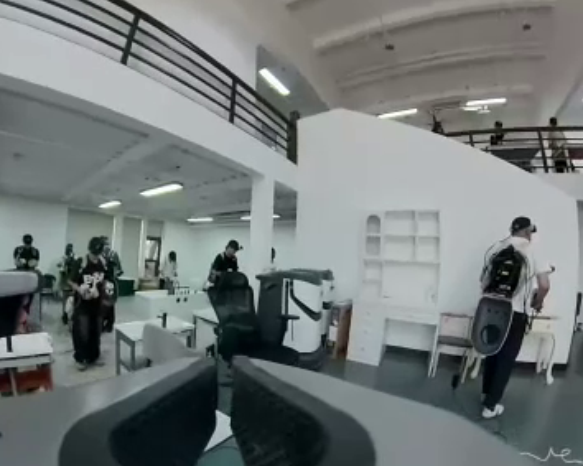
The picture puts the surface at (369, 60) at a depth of 5.5 m.
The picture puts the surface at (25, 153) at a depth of 2.1 m.
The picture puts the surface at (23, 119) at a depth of 1.5 m.
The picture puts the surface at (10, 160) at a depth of 2.2 m.
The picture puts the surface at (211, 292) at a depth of 2.0 m.
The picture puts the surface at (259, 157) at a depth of 3.1 m.
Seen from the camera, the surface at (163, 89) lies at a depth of 1.9 m.
